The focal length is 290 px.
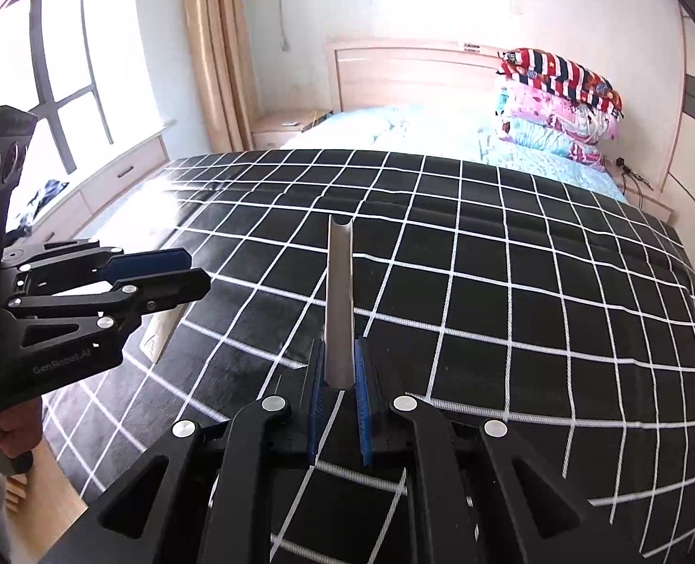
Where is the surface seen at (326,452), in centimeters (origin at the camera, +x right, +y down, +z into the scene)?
(-1.1, 9.2, 13.7)

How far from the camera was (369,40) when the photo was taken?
130.3cm

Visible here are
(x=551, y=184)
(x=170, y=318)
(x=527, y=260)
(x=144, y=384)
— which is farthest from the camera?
(x=551, y=184)

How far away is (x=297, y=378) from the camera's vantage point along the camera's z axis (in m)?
0.093

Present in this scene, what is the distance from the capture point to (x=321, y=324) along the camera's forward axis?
0.194 meters

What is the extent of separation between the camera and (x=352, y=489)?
12.2 cm

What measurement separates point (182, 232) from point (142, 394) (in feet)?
0.644

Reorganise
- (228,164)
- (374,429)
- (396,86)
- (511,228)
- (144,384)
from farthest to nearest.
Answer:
(396,86) > (228,164) > (511,228) > (144,384) > (374,429)

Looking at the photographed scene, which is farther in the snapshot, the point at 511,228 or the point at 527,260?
the point at 511,228

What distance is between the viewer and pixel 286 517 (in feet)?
0.366

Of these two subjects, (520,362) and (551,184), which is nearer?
(520,362)

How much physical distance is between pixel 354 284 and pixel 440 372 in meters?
0.090

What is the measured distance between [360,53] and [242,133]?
907 mm

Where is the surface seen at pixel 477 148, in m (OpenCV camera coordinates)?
(0.542, -0.553, 1.028)

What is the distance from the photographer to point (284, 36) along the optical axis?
1.417 metres

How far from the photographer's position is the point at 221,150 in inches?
60.45

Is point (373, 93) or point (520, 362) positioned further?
point (373, 93)

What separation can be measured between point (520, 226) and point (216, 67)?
70.11 inches

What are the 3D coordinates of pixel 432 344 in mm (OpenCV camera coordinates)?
(53, 39, 174)

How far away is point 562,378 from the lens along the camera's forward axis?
0.141m

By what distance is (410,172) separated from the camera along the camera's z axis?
0.318m

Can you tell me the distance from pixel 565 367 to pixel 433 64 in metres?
1.782

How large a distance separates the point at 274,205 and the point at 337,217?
0.257 feet
